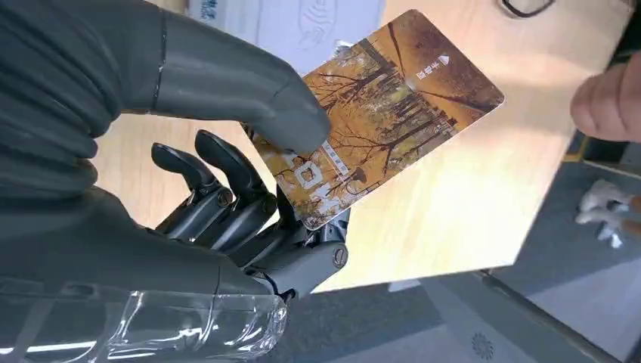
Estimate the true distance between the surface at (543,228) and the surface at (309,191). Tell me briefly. Around 271.0 centimetres, point to point.
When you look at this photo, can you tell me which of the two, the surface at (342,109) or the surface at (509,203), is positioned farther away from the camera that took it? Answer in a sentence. The surface at (509,203) is further.
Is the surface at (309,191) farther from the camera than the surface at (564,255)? nope
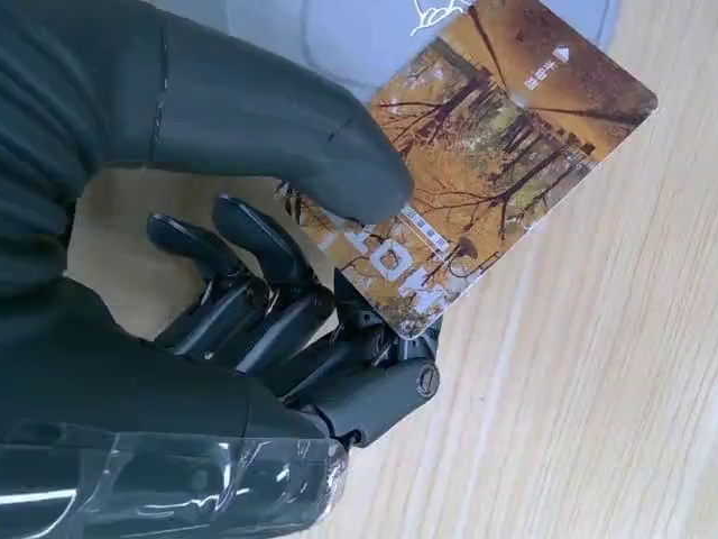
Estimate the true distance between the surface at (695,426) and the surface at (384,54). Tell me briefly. Around 21.1 centimetres, point to point.
